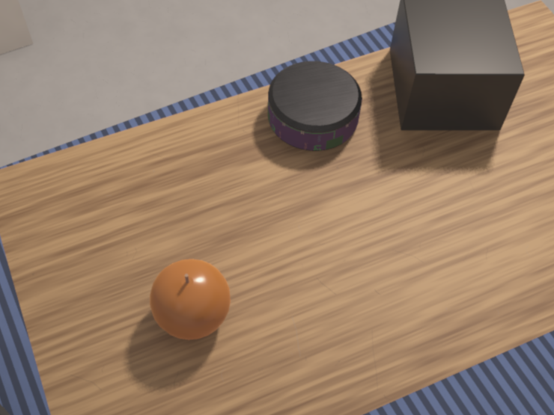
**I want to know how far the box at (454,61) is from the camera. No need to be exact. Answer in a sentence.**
The depth is 63cm.

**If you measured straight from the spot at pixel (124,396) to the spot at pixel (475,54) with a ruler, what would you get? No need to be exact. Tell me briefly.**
Around 40cm, point to point.

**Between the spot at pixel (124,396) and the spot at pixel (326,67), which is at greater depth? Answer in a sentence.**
The farther one is the spot at pixel (326,67).

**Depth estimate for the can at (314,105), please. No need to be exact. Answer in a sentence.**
The depth is 66cm.

